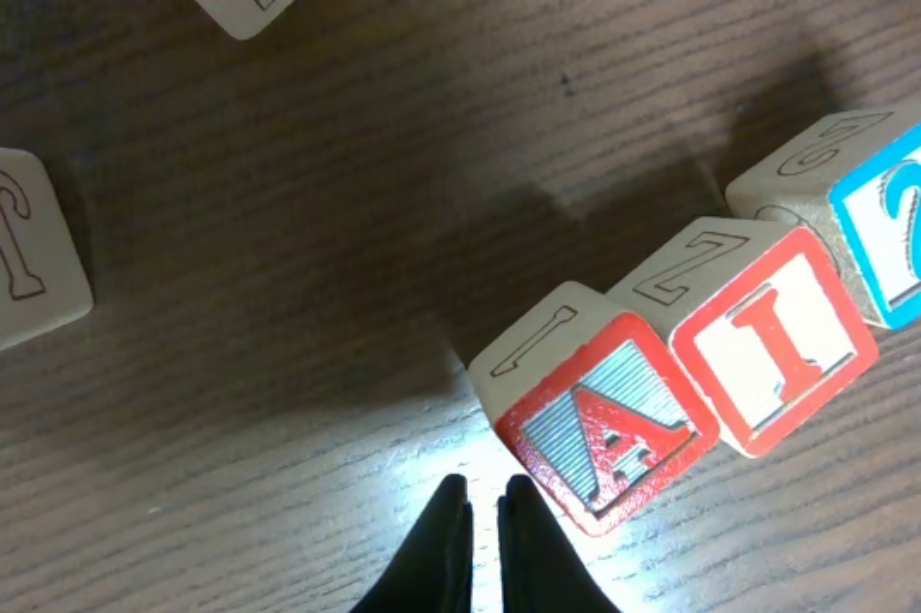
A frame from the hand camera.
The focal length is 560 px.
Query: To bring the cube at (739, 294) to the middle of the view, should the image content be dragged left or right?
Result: Left
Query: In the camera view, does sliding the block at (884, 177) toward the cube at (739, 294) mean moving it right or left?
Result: Left
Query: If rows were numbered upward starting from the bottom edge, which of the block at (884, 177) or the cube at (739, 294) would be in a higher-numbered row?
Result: The block
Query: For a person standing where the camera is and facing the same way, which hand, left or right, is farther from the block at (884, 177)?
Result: Left
